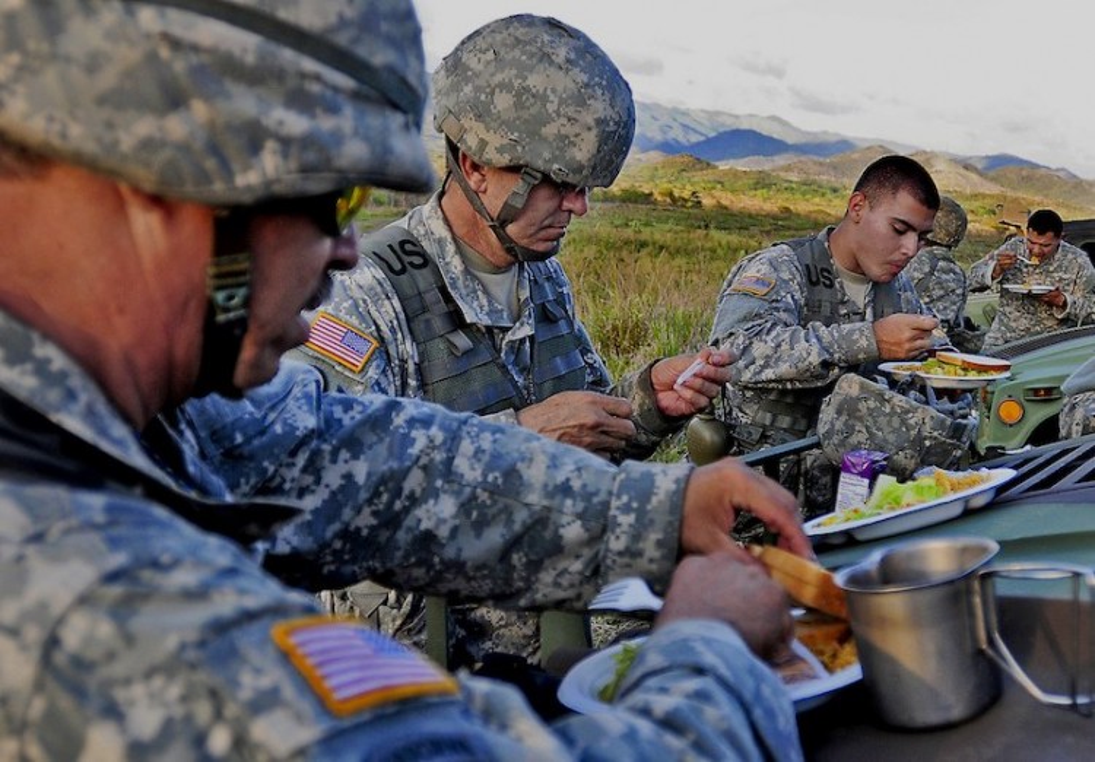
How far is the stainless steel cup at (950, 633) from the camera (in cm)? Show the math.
Edge pixels: (836, 582), (1094, 582)
Real size ≈ 32.8 cm
Size in pixels = 1094 − 836 = 258 px
Focal length ≈ 1110 px
Depth = focal length × real size ÷ size in pixels = 1110 × 32.8 ÷ 258 = 141.1 cm
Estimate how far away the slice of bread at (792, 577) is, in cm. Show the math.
Edge pixels: (749, 552), (845, 600)
Real size ≈ 15.2 cm
Size in pixels = √((845 − 749)² + (600 − 552)²) = 107 px
Depth = focal length × real size ÷ size in pixels = 1110 × 15.2 ÷ 107 = 157.7 cm
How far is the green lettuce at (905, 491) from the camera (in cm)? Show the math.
Edge pixels: (870, 495), (945, 492)
Real size ≈ 17.0 cm
Size in pixels = √((945 − 870)² + (495 − 492)²) = 75 px
Depth = focal length × real size ÷ size in pixels = 1110 × 17.0 ÷ 75 = 251.6 cm
